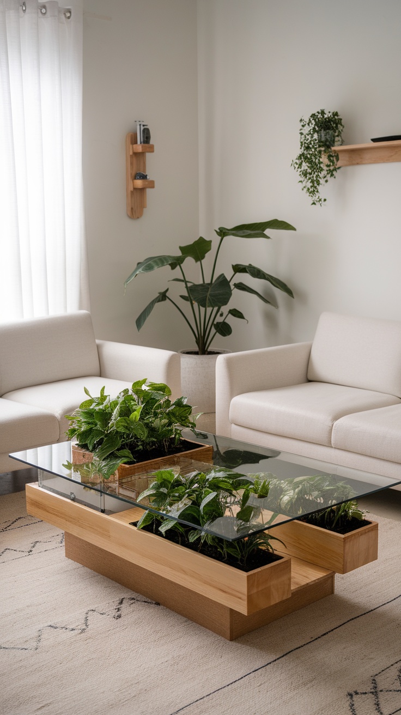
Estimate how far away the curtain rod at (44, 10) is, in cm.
423.4
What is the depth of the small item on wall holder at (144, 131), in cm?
481.2
